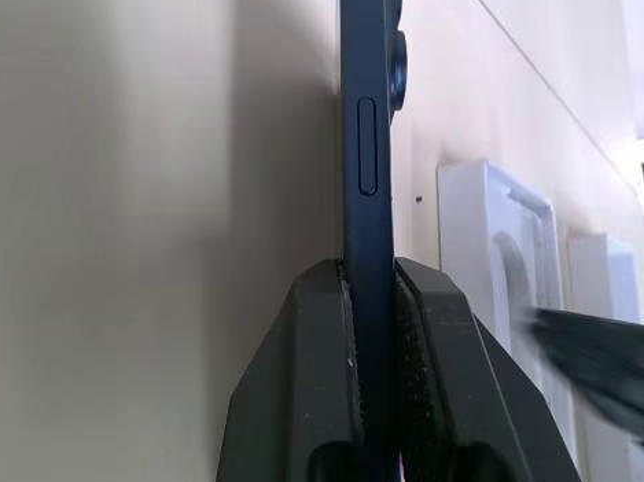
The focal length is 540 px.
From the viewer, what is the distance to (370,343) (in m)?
0.083

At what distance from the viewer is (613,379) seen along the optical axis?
15.4 centimetres

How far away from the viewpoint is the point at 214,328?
11.6 centimetres

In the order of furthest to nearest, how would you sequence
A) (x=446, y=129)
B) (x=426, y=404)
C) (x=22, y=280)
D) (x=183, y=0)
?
(x=446, y=129) → (x=183, y=0) → (x=22, y=280) → (x=426, y=404)

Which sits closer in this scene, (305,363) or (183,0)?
(305,363)

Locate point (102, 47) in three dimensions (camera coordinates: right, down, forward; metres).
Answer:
(-0.044, -0.039, 0.107)

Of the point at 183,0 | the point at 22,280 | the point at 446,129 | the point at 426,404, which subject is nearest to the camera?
the point at 426,404

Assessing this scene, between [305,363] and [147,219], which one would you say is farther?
[147,219]

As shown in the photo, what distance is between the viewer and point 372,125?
3.55 inches

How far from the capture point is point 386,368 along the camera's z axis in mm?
83

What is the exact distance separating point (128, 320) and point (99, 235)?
1.7cm

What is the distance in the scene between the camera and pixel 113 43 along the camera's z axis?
0.357 feet

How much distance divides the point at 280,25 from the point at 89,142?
0.243 feet

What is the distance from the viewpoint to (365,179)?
0.291ft

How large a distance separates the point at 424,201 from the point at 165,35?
0.120 m

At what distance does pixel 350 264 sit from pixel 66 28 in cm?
7.1

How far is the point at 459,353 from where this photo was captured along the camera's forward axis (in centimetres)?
6.8

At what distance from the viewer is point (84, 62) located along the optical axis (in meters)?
0.103

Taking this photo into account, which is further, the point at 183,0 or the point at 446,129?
the point at 446,129

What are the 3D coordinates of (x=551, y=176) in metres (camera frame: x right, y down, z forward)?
(0.151, -0.043, 0.357)

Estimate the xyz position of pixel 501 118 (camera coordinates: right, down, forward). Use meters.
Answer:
(0.097, -0.066, 0.293)

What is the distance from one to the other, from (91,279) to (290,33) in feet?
0.309

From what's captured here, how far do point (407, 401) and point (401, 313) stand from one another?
0.042 ft
